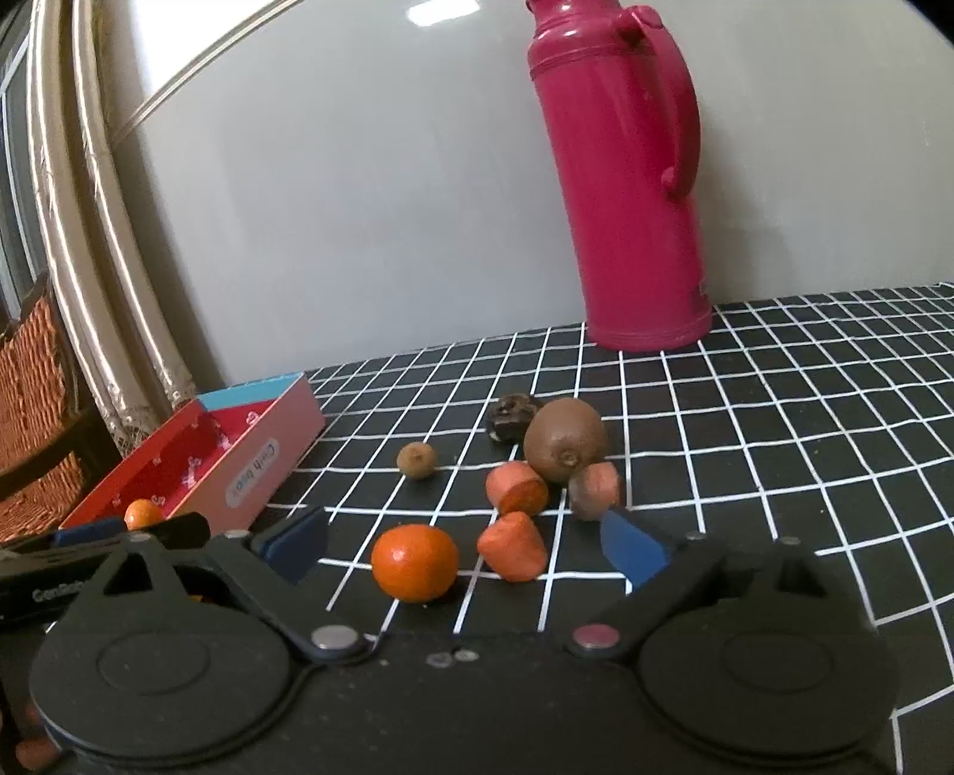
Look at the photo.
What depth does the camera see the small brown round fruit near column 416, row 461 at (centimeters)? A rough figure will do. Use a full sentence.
Seen from the camera, the small brown round fruit near column 416, row 461 lies at a depth of 30 centimeters.

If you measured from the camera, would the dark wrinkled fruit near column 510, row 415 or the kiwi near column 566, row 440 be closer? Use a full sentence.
Depth-wise, of the dark wrinkled fruit near column 510, row 415 and the kiwi near column 566, row 440, the nearer is the kiwi.

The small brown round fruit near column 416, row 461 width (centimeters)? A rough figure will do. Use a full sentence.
A gripper closing on the small brown round fruit near column 416, row 461 needs an opening of about 3 centimeters.

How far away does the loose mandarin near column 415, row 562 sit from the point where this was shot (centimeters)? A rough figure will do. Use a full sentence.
The z-distance from the camera to the loose mandarin near column 415, row 562 is 19 centimeters.

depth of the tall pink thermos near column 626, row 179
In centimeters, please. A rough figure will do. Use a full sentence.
The distance from the camera to the tall pink thermos near column 626, row 179 is 32 centimeters.

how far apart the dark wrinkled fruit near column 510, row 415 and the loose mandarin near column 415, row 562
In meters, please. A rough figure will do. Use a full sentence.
The Euclidean distance from the dark wrinkled fruit near column 510, row 415 to the loose mandarin near column 415, row 562 measures 0.14 meters.

